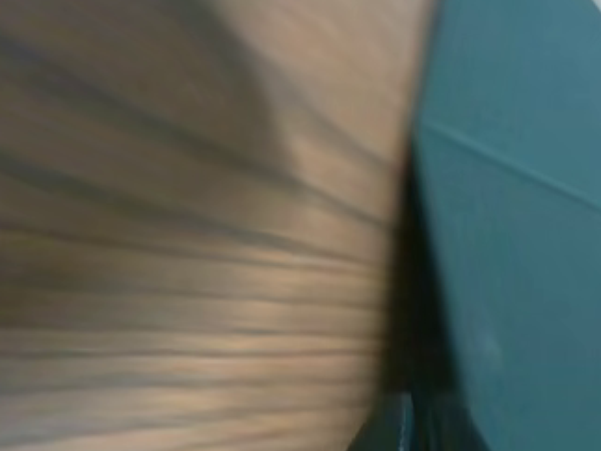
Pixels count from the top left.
**How much is the distance from the point at <521, 226> to the point at <276, 369>?
A) 5.9 in B) 4.0 in**
B

**Which is nearest the camera out of the point at <108, 209> and the point at <521, 226>?
A) the point at <108, 209> B) the point at <521, 226>**
A

**Between the point at <412, 304> and the point at <549, 75>, which is nearer the lens?
A) the point at <412, 304> B) the point at <549, 75>**
A

